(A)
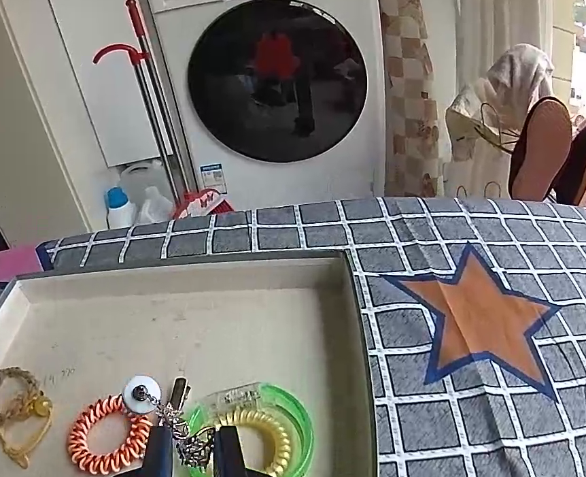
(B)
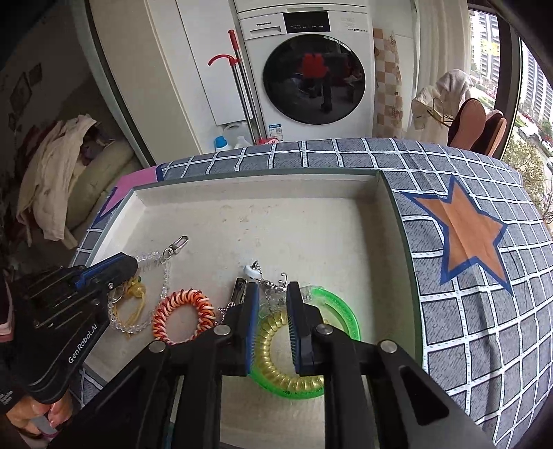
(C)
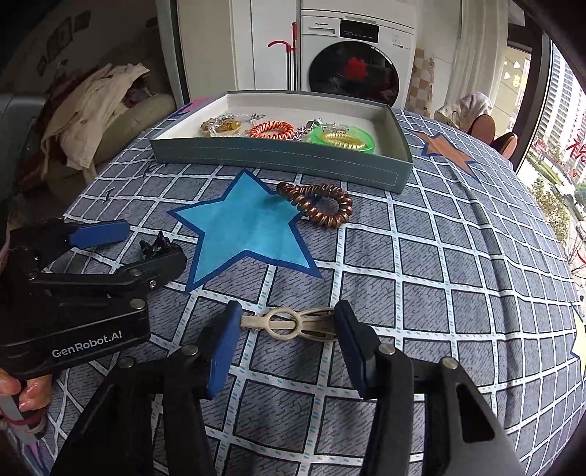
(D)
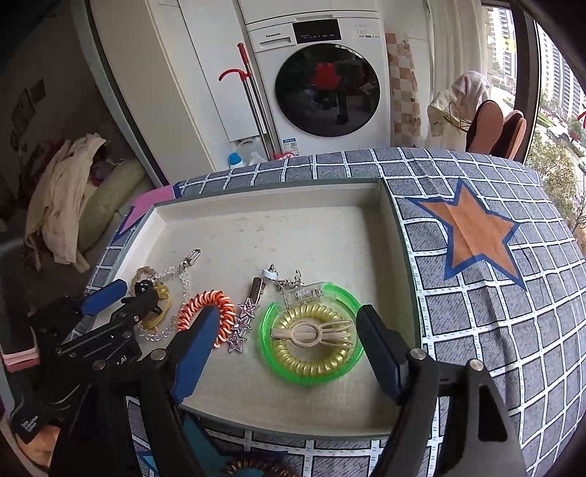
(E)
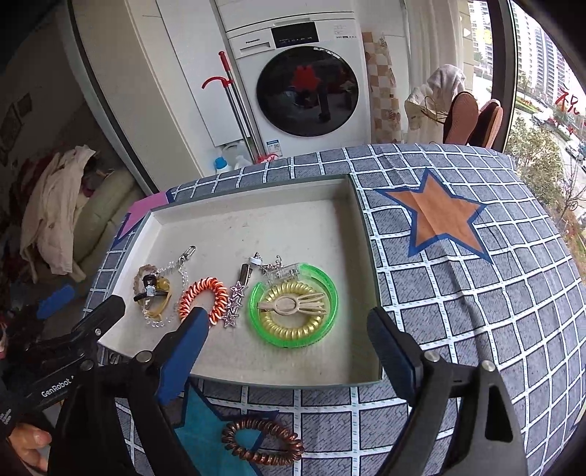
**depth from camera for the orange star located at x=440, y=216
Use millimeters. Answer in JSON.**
{"value_mm": 214}

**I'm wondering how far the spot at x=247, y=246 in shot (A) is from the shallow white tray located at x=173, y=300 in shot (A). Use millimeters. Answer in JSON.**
{"value_mm": 88}

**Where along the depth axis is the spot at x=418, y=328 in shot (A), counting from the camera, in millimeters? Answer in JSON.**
{"value_mm": 289}

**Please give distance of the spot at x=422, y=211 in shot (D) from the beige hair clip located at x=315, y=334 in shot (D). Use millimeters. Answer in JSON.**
{"value_mm": 166}

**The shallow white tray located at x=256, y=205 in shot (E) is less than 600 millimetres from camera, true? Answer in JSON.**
{"value": true}

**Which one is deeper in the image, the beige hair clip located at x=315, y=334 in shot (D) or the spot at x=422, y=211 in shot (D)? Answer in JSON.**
{"value": "spot at x=422, y=211 in shot (D)"}

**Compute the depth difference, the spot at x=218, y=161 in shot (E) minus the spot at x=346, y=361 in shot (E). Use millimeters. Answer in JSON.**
{"value_mm": 928}

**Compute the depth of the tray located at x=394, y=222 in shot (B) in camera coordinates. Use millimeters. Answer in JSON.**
{"value_mm": 138}

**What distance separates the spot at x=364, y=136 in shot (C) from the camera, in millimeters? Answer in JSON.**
{"value_mm": 234}

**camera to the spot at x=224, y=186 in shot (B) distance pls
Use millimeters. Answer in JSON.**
{"value_mm": 208}

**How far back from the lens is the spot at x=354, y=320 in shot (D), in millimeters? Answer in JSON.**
{"value_mm": 142}

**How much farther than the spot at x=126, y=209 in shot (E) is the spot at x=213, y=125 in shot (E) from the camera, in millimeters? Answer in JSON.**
{"value_mm": 176}

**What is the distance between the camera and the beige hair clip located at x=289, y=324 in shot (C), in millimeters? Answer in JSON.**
{"value_mm": 120}

